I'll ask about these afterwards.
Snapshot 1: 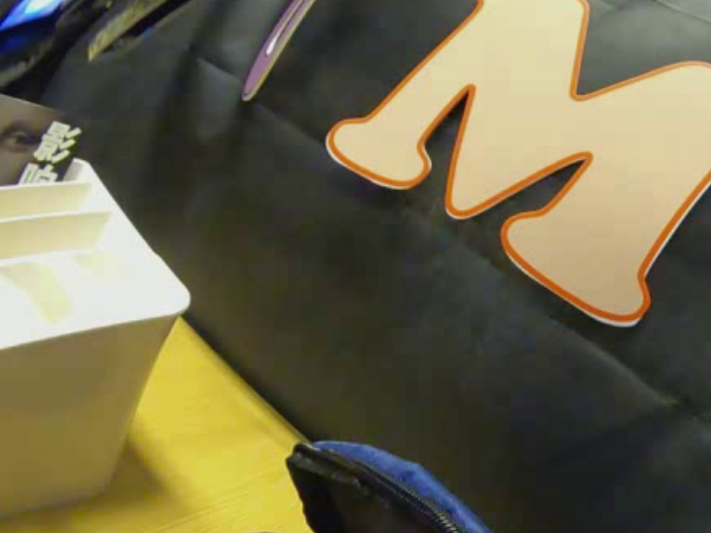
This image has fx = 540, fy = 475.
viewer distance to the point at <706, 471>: 34.2cm
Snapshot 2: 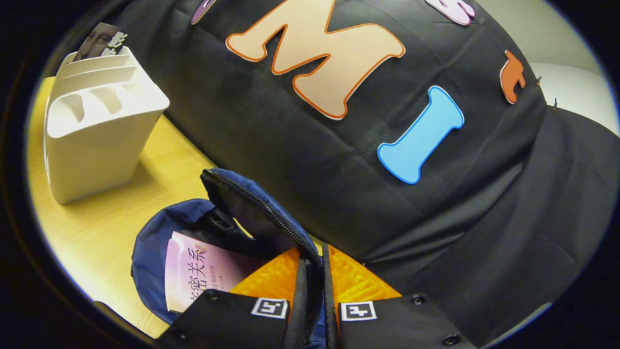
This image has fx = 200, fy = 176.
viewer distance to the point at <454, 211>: 52.3cm
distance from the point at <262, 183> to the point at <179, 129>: 35.5cm
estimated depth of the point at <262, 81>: 42.5cm
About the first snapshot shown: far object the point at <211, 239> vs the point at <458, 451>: The point at <211, 239>
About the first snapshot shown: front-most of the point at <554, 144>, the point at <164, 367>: The point at <554, 144>
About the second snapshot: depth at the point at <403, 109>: 42.3cm
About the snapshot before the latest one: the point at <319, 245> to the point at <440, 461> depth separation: 10.1cm
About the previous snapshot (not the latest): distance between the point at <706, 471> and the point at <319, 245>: 47.9cm
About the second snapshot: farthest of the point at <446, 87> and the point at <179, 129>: The point at <179, 129>
